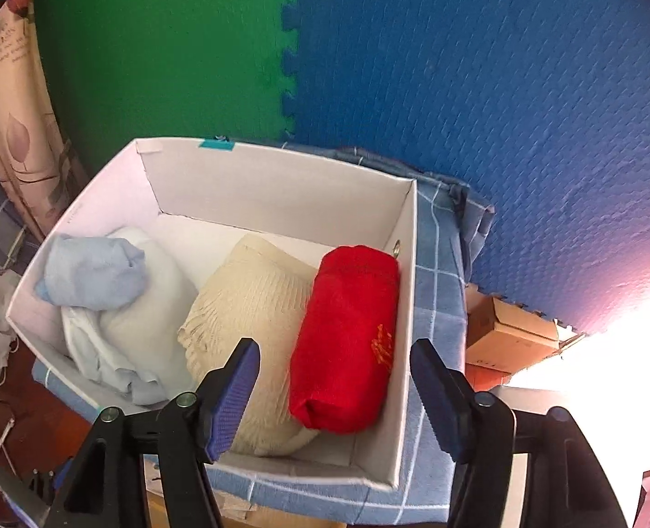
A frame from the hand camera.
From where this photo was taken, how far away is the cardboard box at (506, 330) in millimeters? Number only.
566

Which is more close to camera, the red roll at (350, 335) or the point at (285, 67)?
red roll at (350, 335)

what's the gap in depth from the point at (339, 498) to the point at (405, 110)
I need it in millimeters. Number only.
163

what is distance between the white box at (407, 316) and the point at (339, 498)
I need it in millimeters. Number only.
167

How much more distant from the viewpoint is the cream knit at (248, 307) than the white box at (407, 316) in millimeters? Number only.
27

